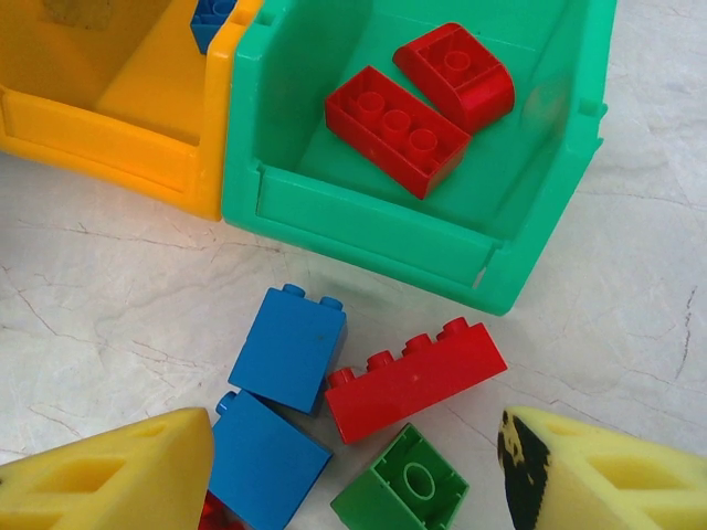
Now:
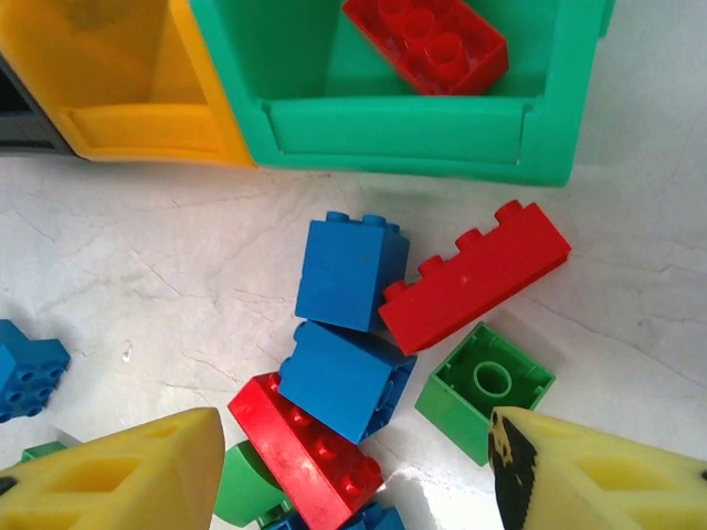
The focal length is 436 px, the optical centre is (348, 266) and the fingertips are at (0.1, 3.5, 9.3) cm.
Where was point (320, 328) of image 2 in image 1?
[256, 401]
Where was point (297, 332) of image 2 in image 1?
[223, 402]
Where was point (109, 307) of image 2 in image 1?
out of view
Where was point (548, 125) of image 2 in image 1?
[508, 265]
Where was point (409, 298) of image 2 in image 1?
[358, 386]
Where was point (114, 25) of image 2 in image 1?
[88, 30]
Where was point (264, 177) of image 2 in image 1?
[206, 232]
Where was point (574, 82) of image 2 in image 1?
[539, 238]
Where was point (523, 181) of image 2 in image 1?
[471, 303]
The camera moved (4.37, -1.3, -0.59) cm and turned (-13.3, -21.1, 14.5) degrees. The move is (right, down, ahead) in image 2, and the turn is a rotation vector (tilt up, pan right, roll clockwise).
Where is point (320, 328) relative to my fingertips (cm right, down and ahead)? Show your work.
Match in image 1: (256, 401)
Lens distortion: small
With the camera's turn undone = (256, 401) rotated by (13.3, 21.1, -14.5) degrees = (441, 294)
Shift in x = 441 - 320 = 121 px
Pixels from centre = 441 - 348 = 93 px
Depth = (focal length * move right - pixels from centre * move ahead) / shift = (436 * 4.37 - 93 * (-0.59)) / 121 = (1905.32 - (-54.87)) / 121 = 1960.19 / 121 = 16.2 cm
Right of the camera = (x - centre x) * depth / focal length = (320 - 348) * 16.2 / 436 = -1.0 cm
Down from the camera = (y - centre y) * depth / focal length = (328 - 266) * 16.2 / 436 = 2.3 cm
From the fingertips = (right, down, depth) - fingertips = (-1.0, 2.3, 16.2) - (0.1, 3.5, 9.3) = (-1.1, -1.2, 6.9) cm
Would the fingertips close on that exact spot? no
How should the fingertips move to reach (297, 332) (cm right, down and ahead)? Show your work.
Match in image 1: (223, 402)
Lens distortion: small
With the camera's turn undone = (223, 402) rotated by (13.3, 21.1, -14.5) degrees = (411, 300)
Shift in x = 411 - 297 = 114 px
Pixels from centre = 411 - 348 = 63 px
Depth = (focal length * move right - pixels from centre * move ahead) / shift = (436 * 4.37 - 63 * (-0.59)) / 114 = (1905.32 - (-37.17)) / 114 = 1942.49 / 114 = 17.0 cm
Right of the camera = (x - centre x) * depth / focal length = (297 - 348) * 17.0 / 436 = -2.0 cm
Down from the camera = (y - centre y) * depth / focal length = (332 - 266) * 17.0 / 436 = 2.6 cm
From the fingertips = (right, down, depth) - fingertips = (-2.0, 2.6, 17.0) - (0.1, 3.5, 9.3) = (-2.1, -0.9, 7.7) cm
Would the fingertips close on that exact spot? no
